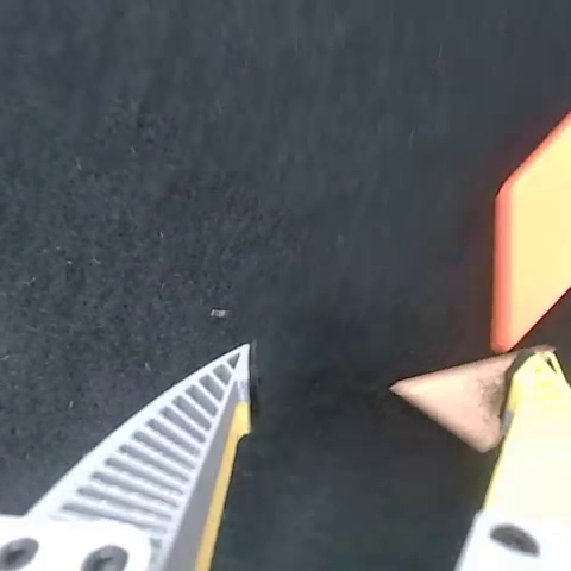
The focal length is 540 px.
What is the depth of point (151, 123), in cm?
15.3
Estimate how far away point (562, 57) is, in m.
0.167
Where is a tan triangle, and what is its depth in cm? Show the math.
Pixel: (450, 395)
Endpoints: (453, 368), (473, 447)
Apparent size = sqrt((473 - 453)^2 + (447 - 368)^2) = 81 px
Physical size: about 2.4 cm
Distance from the camera = focal length * physical size / apparent size = 540 * 2.4 / 81 = 16.0 cm
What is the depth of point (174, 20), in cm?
15.4
